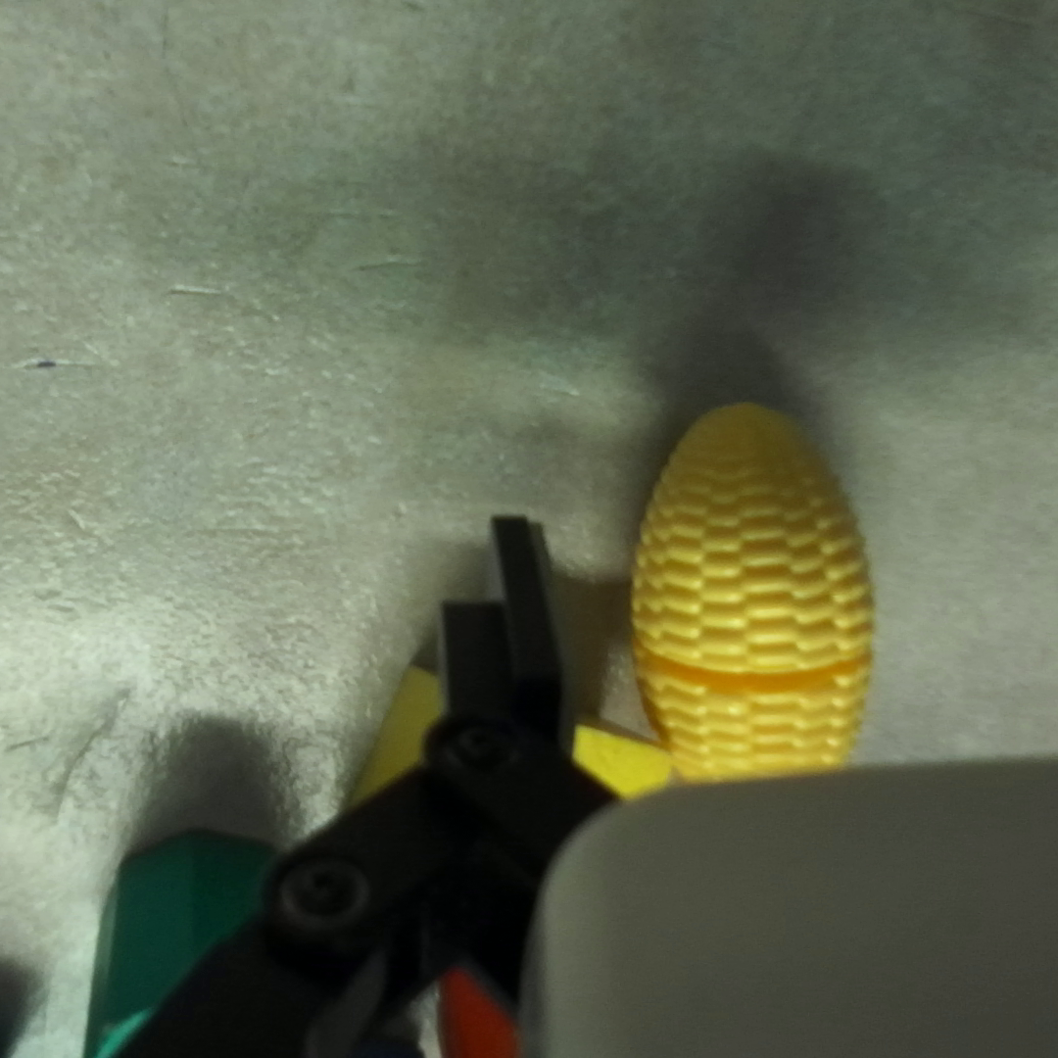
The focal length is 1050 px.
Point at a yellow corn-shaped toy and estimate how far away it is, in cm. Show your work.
Pixel: (752, 568)
Edges: (630, 599), (870, 583)
Apparent span = √((870 - 630)² + (599 - 583)²) = 241 px
Actual span ≈ 3.6 cm
Depth = focal length × actual span / apparent span = 1050 × 3.6 / 241 = 15.7 cm
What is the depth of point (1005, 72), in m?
0.171
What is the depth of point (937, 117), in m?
0.171
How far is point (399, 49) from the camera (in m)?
0.155
